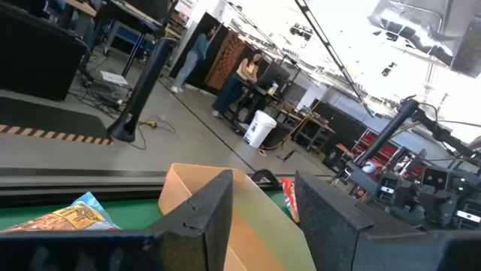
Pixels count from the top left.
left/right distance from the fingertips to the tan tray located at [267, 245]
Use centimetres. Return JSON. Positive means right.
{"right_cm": 3.4}

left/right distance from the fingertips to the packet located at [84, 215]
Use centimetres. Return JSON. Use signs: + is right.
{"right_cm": -17.0}

